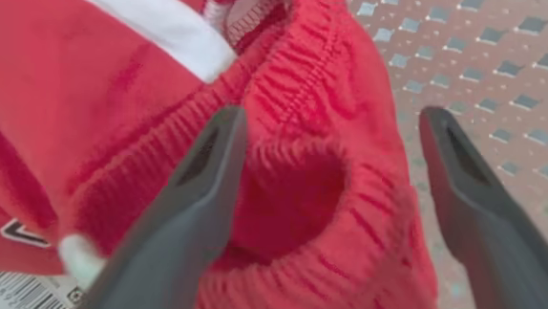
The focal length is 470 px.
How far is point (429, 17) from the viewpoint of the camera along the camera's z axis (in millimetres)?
141

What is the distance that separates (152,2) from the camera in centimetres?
12.5

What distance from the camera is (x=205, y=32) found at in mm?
128

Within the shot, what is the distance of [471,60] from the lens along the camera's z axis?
0.138 m

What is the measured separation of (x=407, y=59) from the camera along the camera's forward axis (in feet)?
0.527

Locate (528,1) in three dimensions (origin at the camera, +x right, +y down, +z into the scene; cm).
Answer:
(6.6, -4.0, 11.0)

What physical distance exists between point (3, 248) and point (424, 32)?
0.155 metres

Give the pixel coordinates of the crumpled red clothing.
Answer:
(54,44)

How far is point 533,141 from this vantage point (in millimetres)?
134

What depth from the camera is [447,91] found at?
0.504 feet

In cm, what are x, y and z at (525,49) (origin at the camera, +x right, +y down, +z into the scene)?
(7.1, -2.9, 12.0)

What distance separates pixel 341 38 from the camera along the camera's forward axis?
115mm
